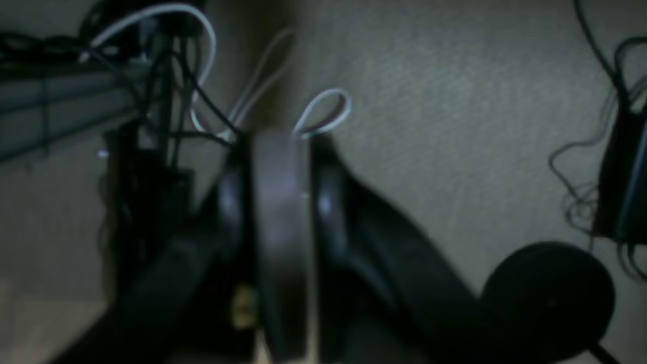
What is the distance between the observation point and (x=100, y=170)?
0.82 meters

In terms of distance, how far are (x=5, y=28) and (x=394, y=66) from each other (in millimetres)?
551

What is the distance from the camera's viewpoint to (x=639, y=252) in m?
0.89

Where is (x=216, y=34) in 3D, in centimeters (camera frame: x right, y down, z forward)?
(-15.1, -20.6, 78.0)

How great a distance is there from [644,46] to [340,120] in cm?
45.2

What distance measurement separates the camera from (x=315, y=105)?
814 mm

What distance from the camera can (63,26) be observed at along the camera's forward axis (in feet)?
2.52

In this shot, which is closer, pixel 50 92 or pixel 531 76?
pixel 50 92

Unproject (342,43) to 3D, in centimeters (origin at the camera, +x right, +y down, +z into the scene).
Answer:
(2.5, -19.5, 79.6)

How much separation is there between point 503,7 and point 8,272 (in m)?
0.85

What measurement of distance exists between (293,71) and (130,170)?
274mm

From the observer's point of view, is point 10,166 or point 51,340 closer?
point 10,166

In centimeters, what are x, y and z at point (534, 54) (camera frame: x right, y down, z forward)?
(30.4, -18.2, 81.8)

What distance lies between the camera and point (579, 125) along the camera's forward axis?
33.37 inches

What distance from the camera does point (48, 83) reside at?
1.329 ft

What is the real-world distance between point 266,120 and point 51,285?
0.44m

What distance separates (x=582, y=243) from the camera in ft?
2.92

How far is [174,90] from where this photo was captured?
780 mm

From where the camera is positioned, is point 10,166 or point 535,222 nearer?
point 10,166

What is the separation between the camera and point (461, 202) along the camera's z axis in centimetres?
86.5

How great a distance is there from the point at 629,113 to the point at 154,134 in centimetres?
68.6
